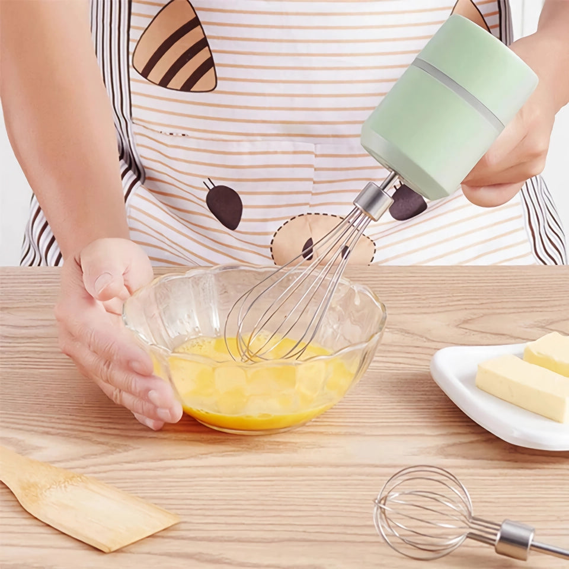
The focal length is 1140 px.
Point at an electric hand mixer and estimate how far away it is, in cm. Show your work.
Position in the image: (412, 157)
Edges: (242, 358), (500, 43)
Apparent span = √((500 - 242)² + (358 - 43)²) = 407 px
Actual span ≈ 23.7 cm
Depth = focal length × actual span / apparent span = 1140 × 23.7 / 407 = 66.4 cm
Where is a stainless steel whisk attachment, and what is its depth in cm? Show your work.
Position in the image: (301, 287)
Edges: (239, 358), (397, 175)
Apparent span = √((397 - 239)² + (358 - 175)²) = 242 px
Actual span ≈ 16.9 cm
Depth = focal length × actual span / apparent span = 1140 × 16.9 / 242 = 79.6 cm
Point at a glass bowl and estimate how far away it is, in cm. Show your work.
Position in the image: (256, 384)
Edges: (124, 323), (366, 368)
Apparent span = √((366 - 124)² + (368 - 323)²) = 246 px
Actual span ≈ 15.0 cm
Depth = focal length × actual span / apparent span = 1140 × 15.0 / 246 = 69.5 cm
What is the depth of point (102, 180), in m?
0.893
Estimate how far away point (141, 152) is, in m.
0.999
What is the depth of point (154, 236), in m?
0.995
